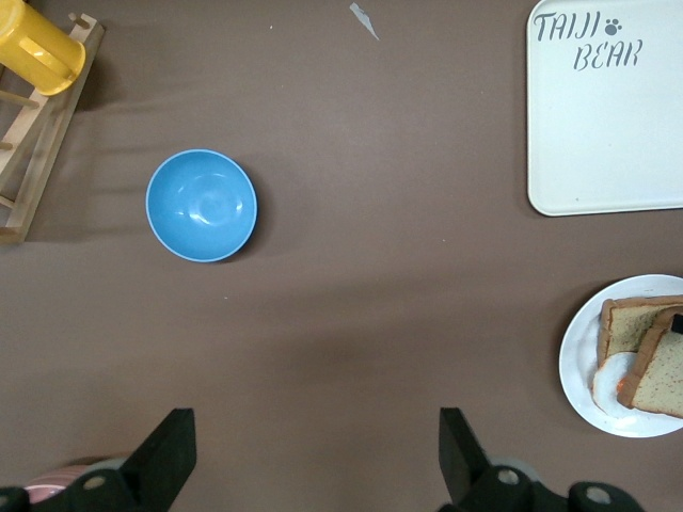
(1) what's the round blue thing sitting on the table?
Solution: a bowl
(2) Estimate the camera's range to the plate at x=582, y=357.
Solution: 552 mm
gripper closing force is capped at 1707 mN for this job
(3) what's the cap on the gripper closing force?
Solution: the gripper closing force is capped at 1707 mN.
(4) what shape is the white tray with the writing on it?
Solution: rectangle with rounded corners
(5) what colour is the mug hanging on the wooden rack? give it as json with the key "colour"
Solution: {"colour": "yellow"}
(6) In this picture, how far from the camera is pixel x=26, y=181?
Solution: 535 mm
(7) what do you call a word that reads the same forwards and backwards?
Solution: a word like that is called a palindrome.
